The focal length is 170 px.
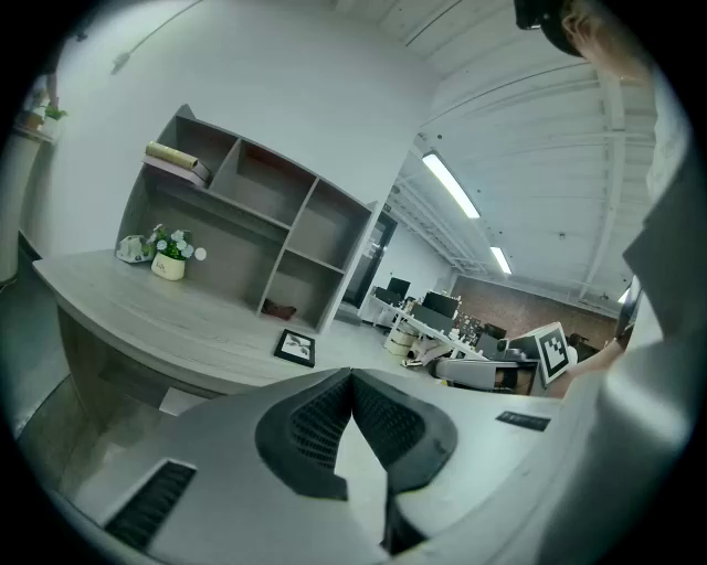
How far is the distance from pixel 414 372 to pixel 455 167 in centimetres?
326.3

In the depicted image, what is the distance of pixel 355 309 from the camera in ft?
13.827

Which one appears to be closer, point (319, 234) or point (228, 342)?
point (228, 342)

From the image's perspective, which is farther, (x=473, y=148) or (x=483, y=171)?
(x=483, y=171)

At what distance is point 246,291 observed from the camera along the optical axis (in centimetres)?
63.7

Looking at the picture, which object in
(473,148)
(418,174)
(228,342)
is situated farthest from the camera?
(418,174)

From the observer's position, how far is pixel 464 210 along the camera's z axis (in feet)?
6.621

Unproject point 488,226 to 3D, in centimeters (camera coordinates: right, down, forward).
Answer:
(265.4, -110.3, 268.5)

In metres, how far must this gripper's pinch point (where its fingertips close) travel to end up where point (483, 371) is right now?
0.154

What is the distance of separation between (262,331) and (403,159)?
42.94 inches

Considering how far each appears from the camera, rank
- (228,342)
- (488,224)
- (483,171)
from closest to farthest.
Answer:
(228,342) → (483,171) → (488,224)

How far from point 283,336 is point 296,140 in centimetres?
80.0

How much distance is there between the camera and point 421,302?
119.40 inches

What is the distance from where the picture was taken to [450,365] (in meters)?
0.170

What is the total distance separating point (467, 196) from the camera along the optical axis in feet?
5.747

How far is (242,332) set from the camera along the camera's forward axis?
16.64 inches

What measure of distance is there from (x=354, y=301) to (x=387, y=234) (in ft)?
6.214

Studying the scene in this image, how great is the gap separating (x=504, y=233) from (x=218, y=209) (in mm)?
4114

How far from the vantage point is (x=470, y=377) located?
0.503ft

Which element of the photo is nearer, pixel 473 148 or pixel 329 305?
pixel 329 305

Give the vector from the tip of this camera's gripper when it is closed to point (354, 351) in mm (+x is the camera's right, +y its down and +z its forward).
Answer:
(-16, 1051, 2426)

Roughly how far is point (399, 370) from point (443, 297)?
139.1 cm

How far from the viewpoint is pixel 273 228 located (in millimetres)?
625

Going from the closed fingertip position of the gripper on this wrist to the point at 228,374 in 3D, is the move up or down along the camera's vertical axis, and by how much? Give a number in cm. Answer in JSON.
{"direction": "down", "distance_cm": 13.3}

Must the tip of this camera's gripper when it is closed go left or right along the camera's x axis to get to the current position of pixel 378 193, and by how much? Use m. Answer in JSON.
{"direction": "right", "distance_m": 0.114}

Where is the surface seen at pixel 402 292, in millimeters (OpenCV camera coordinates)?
(1039, 231, 3516)

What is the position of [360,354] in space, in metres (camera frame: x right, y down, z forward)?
(0.097, 1.157, 2.525)
